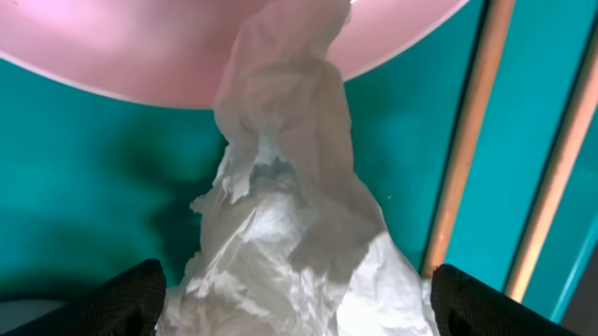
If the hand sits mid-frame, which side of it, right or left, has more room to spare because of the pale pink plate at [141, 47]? right
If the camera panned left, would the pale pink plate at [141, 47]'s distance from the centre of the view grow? no
